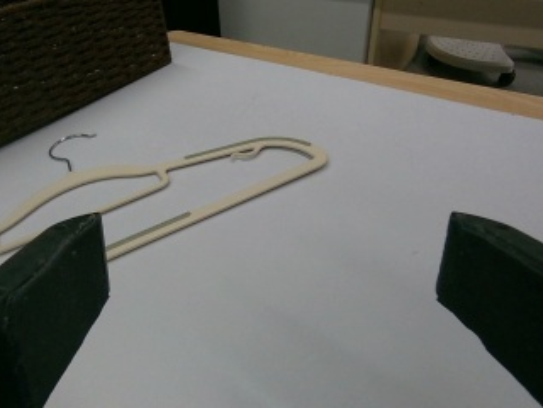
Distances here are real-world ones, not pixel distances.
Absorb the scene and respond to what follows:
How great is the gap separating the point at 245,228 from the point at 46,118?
11.70 inches

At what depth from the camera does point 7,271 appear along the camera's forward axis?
6.2 centimetres

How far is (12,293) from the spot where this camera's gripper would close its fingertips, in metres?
0.07

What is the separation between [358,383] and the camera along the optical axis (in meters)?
0.19

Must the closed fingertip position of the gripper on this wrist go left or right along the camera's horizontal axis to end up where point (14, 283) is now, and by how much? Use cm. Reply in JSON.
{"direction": "left", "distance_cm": 4.2}

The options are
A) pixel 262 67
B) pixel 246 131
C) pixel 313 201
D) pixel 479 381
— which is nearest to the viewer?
pixel 479 381

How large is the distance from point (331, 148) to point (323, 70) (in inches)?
8.53

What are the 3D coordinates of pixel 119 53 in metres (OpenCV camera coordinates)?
(-0.194, -0.191, 0.452)

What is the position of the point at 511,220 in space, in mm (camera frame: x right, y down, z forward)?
(168, 11, 274)

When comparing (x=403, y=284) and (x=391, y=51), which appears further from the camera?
(x=391, y=51)

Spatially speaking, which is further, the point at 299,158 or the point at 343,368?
the point at 299,158

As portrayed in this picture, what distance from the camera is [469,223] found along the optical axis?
90 mm

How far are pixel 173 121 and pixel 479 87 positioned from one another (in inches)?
14.39

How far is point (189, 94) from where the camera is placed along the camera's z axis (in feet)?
1.48

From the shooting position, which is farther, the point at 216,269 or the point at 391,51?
the point at 391,51

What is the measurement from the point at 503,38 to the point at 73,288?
4.942 ft

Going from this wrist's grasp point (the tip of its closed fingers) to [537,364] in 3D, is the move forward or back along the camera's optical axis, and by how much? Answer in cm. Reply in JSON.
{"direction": "back", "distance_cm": 3.8}

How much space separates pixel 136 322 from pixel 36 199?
0.566ft

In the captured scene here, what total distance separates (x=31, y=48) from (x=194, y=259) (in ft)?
1.01

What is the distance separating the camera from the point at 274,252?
0.850 ft

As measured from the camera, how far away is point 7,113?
36.9 cm

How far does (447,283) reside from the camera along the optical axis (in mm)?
96

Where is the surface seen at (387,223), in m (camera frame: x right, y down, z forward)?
(0.083, 0.014, 0.276)

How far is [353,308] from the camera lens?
0.23m

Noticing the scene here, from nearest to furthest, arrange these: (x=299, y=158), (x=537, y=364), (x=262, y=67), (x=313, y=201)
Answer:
1. (x=537, y=364)
2. (x=313, y=201)
3. (x=299, y=158)
4. (x=262, y=67)

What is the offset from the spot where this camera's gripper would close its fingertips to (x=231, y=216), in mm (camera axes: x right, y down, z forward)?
(-30, 3, 174)

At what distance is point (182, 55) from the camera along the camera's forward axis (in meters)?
0.56
